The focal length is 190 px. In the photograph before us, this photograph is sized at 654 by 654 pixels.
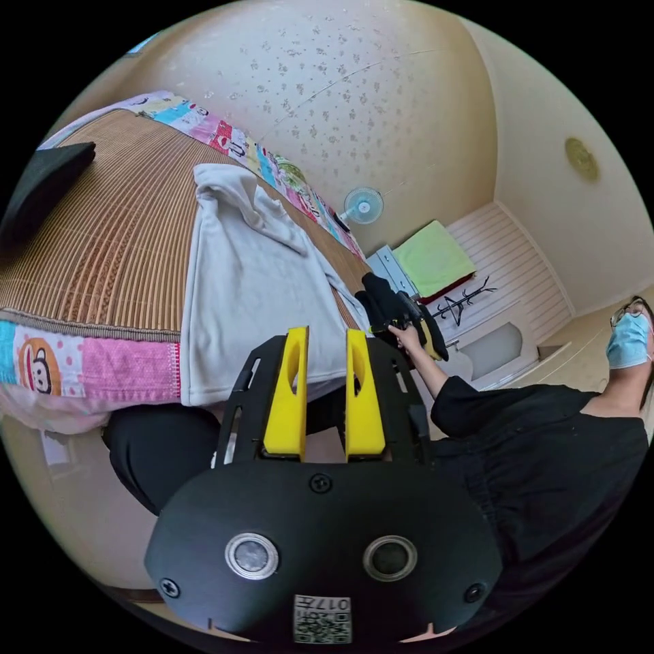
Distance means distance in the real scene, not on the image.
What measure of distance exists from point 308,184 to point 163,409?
1749 millimetres

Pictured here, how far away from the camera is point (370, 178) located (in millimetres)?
1391

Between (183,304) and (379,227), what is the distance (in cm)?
234.2

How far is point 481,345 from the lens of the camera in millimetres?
1899

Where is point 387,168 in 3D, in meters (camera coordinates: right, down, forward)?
(0.520, -1.504, 1.321)

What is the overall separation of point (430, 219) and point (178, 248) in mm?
2786

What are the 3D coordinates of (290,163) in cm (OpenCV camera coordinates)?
(-27.5, -117.8, 100.0)

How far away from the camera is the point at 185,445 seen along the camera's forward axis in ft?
0.481

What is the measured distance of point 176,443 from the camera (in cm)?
14.0

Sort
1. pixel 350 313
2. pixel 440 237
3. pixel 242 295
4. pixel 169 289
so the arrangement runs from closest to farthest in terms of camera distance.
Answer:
pixel 169 289 < pixel 242 295 < pixel 350 313 < pixel 440 237

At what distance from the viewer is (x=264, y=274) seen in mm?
340

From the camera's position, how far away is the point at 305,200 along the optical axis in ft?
3.342

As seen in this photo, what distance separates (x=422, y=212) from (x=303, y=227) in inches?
79.85

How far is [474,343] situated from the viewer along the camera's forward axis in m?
1.941

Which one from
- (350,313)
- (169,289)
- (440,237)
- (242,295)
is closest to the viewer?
(169,289)

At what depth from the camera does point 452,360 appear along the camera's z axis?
6.710ft

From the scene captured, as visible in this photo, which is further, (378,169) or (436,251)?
(436,251)

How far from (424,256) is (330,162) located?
5.202 ft

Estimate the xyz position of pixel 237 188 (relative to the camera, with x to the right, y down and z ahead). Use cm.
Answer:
(-17.9, -28.0, 28.2)

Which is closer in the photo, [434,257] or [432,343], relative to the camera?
[432,343]

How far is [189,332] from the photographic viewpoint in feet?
0.573

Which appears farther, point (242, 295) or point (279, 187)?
point (279, 187)

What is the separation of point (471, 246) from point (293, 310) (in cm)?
284.0
